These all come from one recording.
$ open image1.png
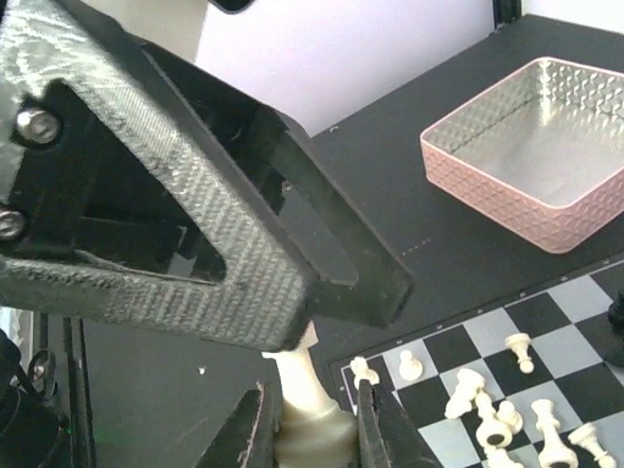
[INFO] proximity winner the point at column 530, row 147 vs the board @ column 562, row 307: the board @ column 562, row 307
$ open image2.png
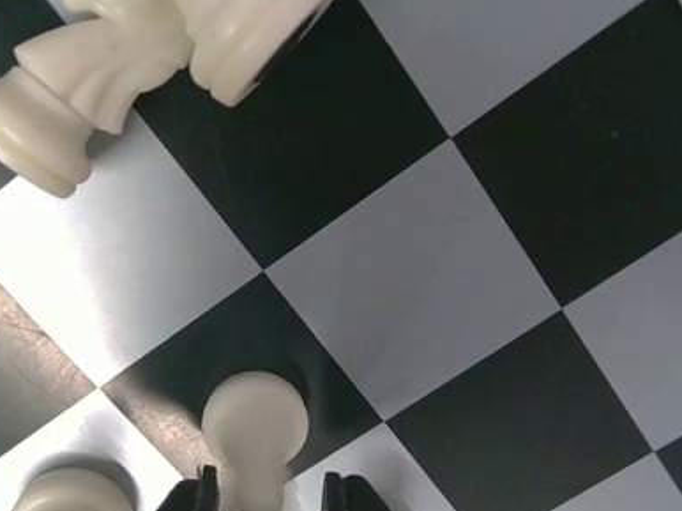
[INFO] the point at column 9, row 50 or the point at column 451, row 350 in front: the point at column 9, row 50
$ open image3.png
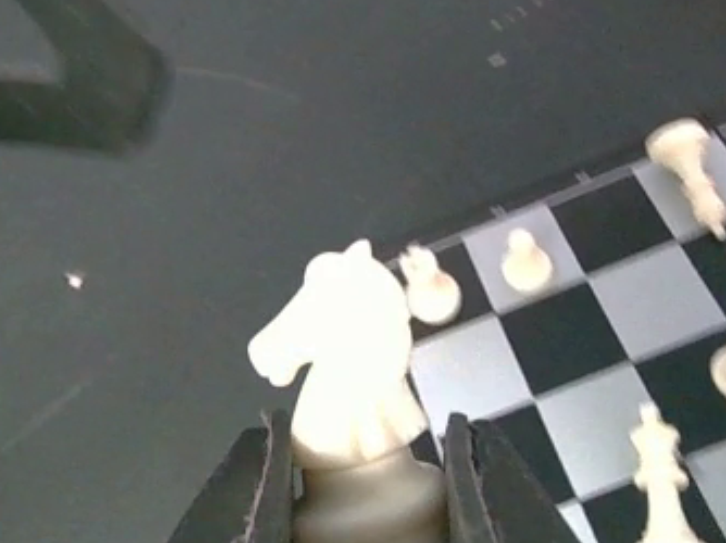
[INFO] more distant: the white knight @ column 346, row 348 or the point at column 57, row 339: the point at column 57, row 339
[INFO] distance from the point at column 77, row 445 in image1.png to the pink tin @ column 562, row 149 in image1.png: 20.4 in
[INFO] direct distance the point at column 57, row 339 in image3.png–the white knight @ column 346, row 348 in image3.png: 11.2 in
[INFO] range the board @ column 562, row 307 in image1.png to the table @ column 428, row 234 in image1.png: 5.6 in
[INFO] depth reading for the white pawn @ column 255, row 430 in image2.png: 3.8 in
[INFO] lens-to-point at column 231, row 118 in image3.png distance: 14.8 in
